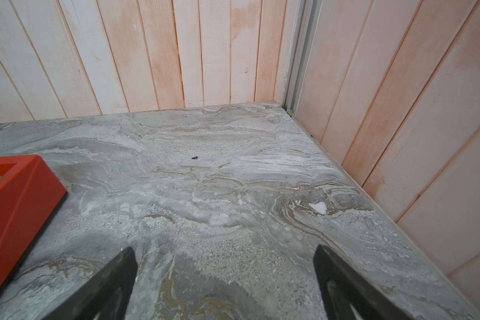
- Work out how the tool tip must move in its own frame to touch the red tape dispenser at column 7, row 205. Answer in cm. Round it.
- Left: 22 cm / down: 4 cm / forward: 8 cm
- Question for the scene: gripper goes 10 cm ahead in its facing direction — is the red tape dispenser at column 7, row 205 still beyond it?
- No
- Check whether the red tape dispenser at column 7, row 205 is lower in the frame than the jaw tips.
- No
